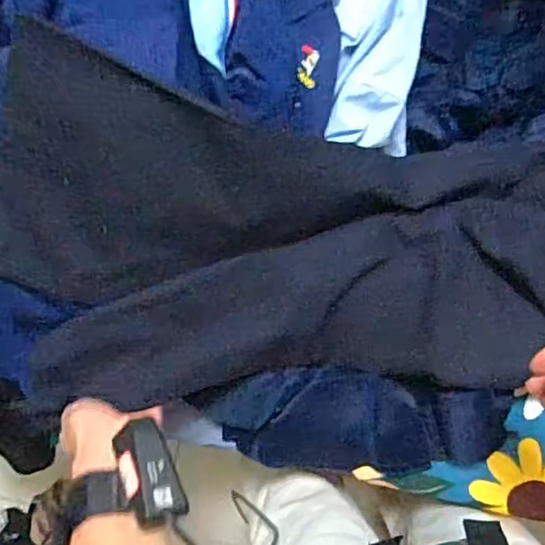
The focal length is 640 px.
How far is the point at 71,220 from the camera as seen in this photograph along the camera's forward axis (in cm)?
61.3

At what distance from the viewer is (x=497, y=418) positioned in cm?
67.0

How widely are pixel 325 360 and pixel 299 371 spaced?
0.100 feet

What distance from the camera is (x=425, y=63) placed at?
24.85 inches

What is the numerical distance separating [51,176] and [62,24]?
0.125 m

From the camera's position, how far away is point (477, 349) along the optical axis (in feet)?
2.127

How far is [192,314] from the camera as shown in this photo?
65.7 centimetres

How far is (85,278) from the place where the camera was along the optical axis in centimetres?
63.4

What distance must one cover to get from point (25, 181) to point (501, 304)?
0.469 m

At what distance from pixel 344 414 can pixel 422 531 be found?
21.5cm

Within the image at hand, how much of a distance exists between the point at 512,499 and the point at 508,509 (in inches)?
0.54

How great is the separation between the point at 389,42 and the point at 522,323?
12.31 inches

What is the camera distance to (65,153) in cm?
59.1

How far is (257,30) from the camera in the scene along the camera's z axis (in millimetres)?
527

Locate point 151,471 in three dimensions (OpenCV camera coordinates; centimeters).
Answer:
(-7.6, 13.0, 41.7)

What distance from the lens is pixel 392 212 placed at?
626 mm

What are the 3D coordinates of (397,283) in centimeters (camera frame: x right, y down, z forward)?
(12.9, 1.2, 63.8)

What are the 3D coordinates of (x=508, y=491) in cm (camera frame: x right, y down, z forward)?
(28.3, 26.3, 71.5)
